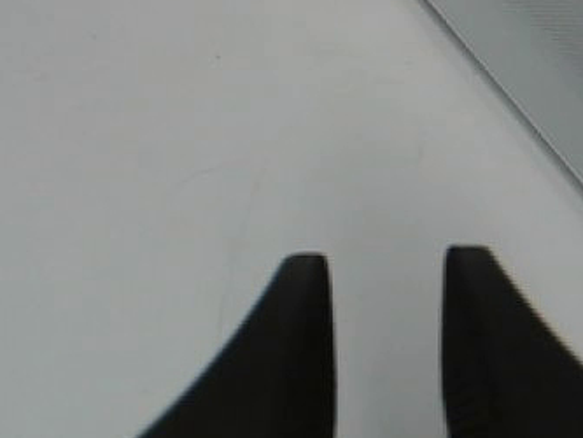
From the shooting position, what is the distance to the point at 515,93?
17.50 inches

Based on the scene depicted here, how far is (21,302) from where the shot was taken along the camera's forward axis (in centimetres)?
42.0

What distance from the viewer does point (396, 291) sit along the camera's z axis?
1.350ft

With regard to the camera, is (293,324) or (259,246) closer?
(293,324)

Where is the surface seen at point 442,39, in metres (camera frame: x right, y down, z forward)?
(0.086, -0.102, 0.482)

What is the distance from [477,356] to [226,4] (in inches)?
17.11

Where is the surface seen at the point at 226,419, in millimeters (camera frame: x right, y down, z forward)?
(-6, 18, 83)

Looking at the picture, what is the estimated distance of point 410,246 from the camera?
422 mm

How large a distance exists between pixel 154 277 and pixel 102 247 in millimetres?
31

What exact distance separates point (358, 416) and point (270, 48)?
209mm

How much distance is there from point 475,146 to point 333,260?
0.324 ft

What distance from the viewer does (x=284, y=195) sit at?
1.438ft

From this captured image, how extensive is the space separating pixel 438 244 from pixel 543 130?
0.275ft

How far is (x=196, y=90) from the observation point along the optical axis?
1.547 ft

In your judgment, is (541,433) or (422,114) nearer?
(541,433)

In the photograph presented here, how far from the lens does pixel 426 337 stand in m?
0.400

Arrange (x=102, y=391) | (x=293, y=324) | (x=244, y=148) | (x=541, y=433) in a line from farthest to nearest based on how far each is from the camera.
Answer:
1. (x=244, y=148)
2. (x=102, y=391)
3. (x=293, y=324)
4. (x=541, y=433)

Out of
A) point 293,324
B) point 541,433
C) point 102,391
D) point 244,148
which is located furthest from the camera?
point 244,148

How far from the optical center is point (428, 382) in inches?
15.39

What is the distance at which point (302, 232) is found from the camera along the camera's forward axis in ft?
1.406

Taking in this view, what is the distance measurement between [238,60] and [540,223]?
187 mm

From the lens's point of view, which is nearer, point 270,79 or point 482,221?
point 482,221

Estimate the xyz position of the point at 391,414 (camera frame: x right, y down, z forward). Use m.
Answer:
(0.044, 0.084, 0.385)
